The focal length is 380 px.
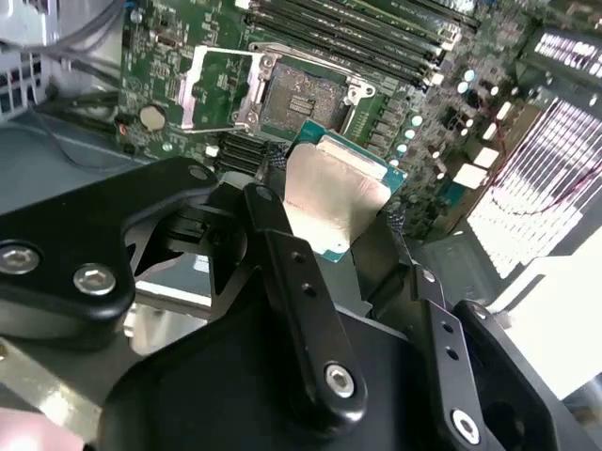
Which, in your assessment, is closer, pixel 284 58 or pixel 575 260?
pixel 575 260

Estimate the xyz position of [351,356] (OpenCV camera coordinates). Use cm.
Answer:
(0.9, 2.4, 6.7)

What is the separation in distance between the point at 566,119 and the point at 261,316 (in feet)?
0.87

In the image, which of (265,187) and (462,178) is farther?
(462,178)

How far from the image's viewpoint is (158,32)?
0.27 meters

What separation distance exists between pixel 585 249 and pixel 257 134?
0.24 m

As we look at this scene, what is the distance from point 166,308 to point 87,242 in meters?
0.17

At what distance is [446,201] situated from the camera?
1.142 feet

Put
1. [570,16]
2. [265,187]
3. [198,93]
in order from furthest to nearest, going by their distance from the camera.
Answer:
[198,93] > [570,16] > [265,187]

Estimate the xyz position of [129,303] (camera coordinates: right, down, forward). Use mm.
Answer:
(-29, 13, 63)

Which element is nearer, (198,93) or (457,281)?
(457,281)

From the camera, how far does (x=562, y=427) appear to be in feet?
0.27

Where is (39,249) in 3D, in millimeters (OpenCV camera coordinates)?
(-43, 4, 61)

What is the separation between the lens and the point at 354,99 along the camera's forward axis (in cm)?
29.4

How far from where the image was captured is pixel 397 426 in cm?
6.7

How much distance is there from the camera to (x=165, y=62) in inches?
11.28

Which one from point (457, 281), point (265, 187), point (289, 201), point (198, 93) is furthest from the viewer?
point (198, 93)

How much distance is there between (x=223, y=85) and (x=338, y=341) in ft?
0.89

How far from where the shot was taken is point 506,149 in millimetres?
292

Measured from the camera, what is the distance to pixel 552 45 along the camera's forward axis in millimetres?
245

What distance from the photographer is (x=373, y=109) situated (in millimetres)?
304

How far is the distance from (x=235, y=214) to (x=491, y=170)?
26.6cm
